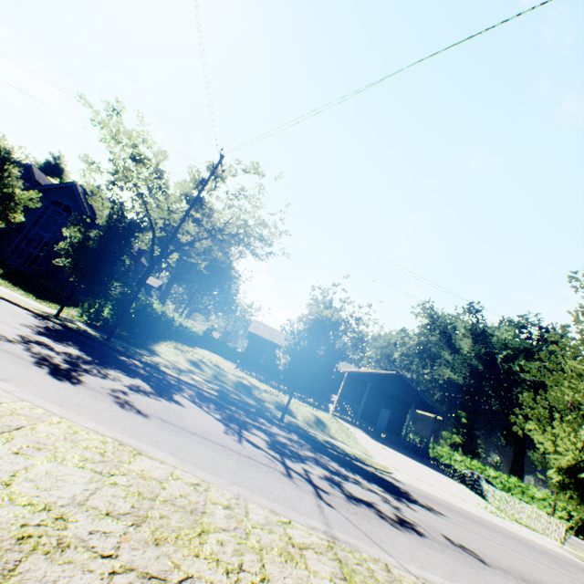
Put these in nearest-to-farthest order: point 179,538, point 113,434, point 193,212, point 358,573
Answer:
point 179,538, point 358,573, point 113,434, point 193,212

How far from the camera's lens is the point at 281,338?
35.1m

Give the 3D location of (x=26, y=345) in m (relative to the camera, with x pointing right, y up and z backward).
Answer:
(-6.96, -1.40, -7.64)

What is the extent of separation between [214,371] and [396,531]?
1611cm

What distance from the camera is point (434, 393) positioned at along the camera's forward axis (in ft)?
248

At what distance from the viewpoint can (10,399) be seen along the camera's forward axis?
4461mm

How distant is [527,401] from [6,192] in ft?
77.3

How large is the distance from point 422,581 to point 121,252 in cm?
1625

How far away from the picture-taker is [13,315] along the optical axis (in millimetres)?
10648

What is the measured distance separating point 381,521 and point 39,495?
698 cm

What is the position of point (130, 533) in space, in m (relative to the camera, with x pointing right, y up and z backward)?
(-1.60, -2.39, -2.89)

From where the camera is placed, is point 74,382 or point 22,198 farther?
point 22,198

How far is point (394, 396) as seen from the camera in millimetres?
30078

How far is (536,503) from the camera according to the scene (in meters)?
34.4

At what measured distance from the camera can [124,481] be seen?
11.9 feet

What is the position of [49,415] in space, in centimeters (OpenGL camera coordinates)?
(-374, -191, -451)

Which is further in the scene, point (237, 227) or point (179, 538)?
point (237, 227)

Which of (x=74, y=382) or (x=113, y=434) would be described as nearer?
(x=113, y=434)

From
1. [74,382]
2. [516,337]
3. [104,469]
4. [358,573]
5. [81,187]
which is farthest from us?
[516,337]

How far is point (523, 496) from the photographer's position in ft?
118

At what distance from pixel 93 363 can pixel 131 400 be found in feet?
9.49

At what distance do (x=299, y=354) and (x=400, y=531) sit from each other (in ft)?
28.7

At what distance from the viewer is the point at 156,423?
6371mm
